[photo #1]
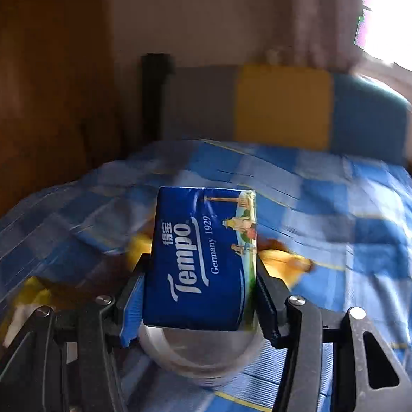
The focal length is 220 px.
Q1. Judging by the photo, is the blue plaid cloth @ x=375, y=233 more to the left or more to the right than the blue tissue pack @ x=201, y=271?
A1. Right.

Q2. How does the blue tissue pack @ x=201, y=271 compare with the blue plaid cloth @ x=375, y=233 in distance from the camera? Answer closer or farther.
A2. Closer.

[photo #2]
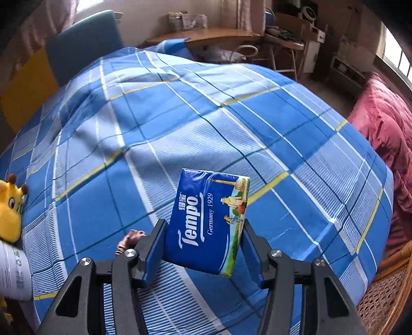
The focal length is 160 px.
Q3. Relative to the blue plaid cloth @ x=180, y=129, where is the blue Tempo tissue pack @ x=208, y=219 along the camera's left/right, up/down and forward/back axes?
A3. Right: 38 mm, down: 104 mm, back: 129 mm.

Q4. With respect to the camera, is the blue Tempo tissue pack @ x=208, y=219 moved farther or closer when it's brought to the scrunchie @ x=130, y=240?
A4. Farther.

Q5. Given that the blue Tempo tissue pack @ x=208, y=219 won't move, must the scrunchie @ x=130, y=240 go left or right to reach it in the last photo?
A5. Right.

